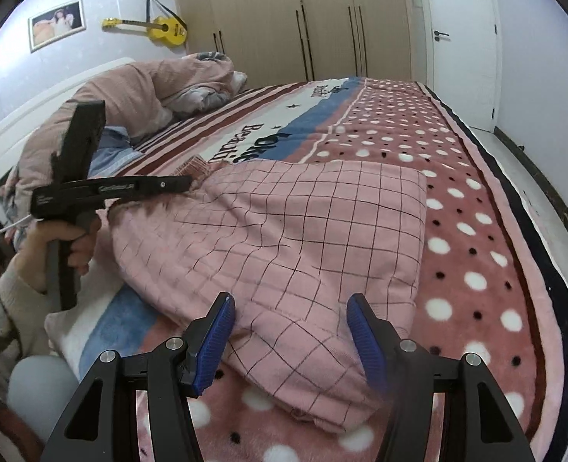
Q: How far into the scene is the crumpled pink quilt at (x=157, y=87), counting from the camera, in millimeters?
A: The crumpled pink quilt at (x=157, y=87) sits about 749 mm away.
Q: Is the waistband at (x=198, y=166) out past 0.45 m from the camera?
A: No
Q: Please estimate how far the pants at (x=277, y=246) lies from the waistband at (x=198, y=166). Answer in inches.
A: The distance is about 6.4 in.
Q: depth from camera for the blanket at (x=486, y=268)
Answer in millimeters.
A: I'd estimate 133 mm.
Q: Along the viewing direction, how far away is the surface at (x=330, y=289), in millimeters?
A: About 131 mm.
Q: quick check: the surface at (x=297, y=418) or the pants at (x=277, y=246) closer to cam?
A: The surface at (x=297, y=418).
